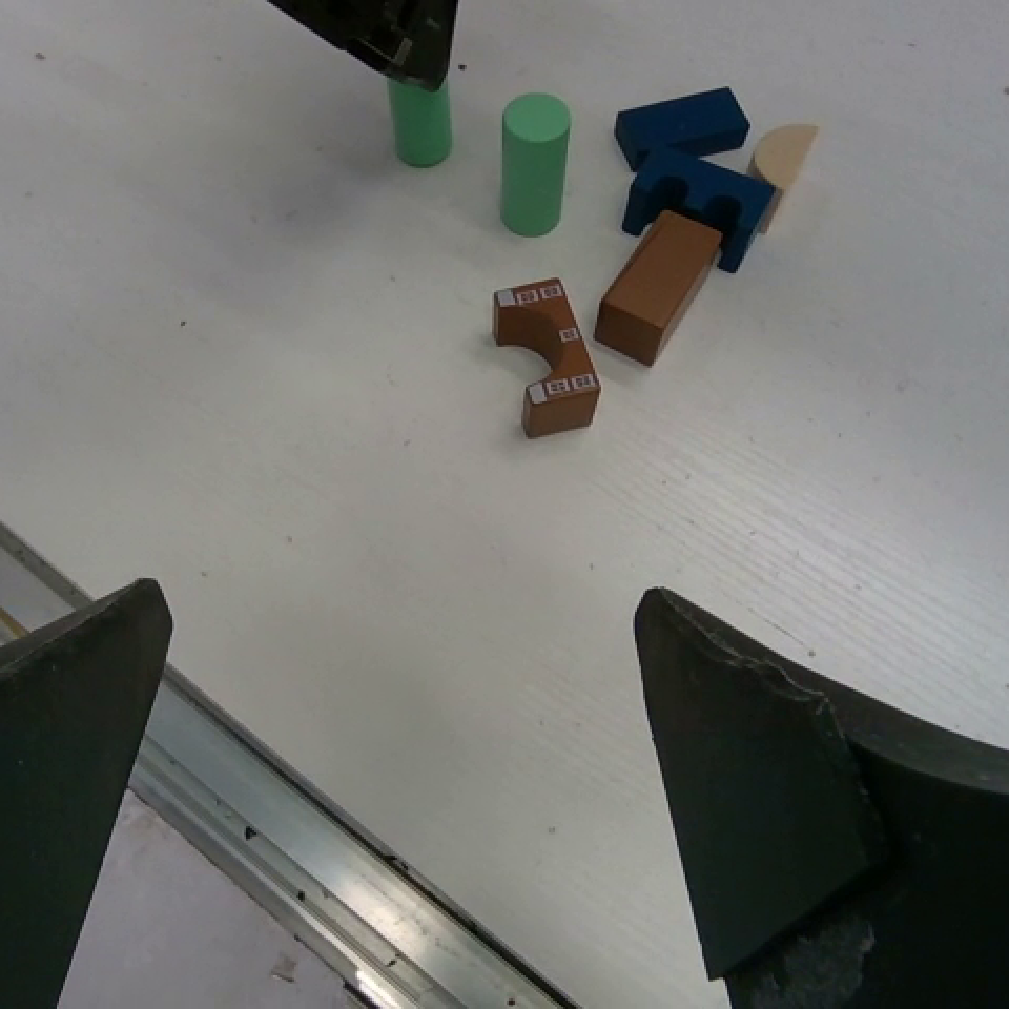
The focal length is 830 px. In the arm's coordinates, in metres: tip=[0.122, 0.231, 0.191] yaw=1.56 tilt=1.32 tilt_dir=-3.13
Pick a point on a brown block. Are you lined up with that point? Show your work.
Brown block: at (532, 316)
Going straight down, the gripper lands at: (451, 757)
Gap right in the image ≈ 0.036 m
Gap up in the image ≈ 0.179 m
Image right, in the arm's axes = (cos(yaw), sin(yaw)) = (cos(1.56), sin(1.56)) = (0.011, 1.000)
Image up, in the arm's axes = (-sin(yaw), cos(yaw)) = (-1.000, 0.011)
Move = gap right * image right + gap up * image up = 0.036 * (0.011, 1.000) + 0.179 * (-1.000, 0.011) = (-0.179, 0.038) m
Goal = tip + move = (0.122, 0.231) + (-0.179, 0.038) = (-0.057, 0.269) m
Distance to move = sqrt((-0.179)^2 + 0.038^2) = 0.183 m
Lined up (within 0.02 m)? 0.183 >= 0.02, so no
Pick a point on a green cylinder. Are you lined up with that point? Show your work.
Green cylinder: at (539, 120)
Going straight down, the gripper lands at: (451, 757)
Gap right in the image ≈ 0.041 m
Gap up in the image ≈ 0.254 m
Image right, in the arm's axes = (cos(yaw), sin(yaw)) = (cos(1.56), sin(1.56)) = (0.011, 1.000)
Image up, in the arm's axes = (-sin(yaw), cos(yaw)) = (-1.000, 0.011)
Move = gap right * image right + gap up * image up = 0.041 * (0.011, 1.000) + 0.254 * (-1.000, 0.011) = (-0.254, 0.044) m
Goal = tip + move = (0.122, 0.231) + (-0.254, 0.044) = (-0.132, 0.275) m
Distance to move = sqrt((-0.254)^2 + 0.044^2) = 0.258 m
Lined up (within 0.02 m)? 0.258 >= 0.02, so no
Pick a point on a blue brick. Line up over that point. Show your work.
Blue brick: at (696, 125)
Going straight down, the gripper lands at: (451, 757)
Gap right in the image ≈ 0.123 m
Gap up in the image ≈ 0.299 m
Image right, in the arm's axes = (cos(yaw), sin(yaw)) = (cos(1.56), sin(1.56)) = (0.011, 1.000)
Image up, in the arm's axes = (-sin(yaw), cos(yaw)) = (-1.000, 0.011)
Move = gap right * image right + gap up * image up = 0.123 * (0.011, 1.000) + 0.299 * (-1.000, 0.011) = (-0.298, 0.126) m
Goal = tip + move = (0.122, 0.231) + (-0.298, 0.126) = (-0.176, 0.357) m
Distance to move = sqrt((-0.298)^2 + 0.126^2) = 0.324 m
Lined up before moving (within 0.02 m)? 0.324 >= 0.02, so no
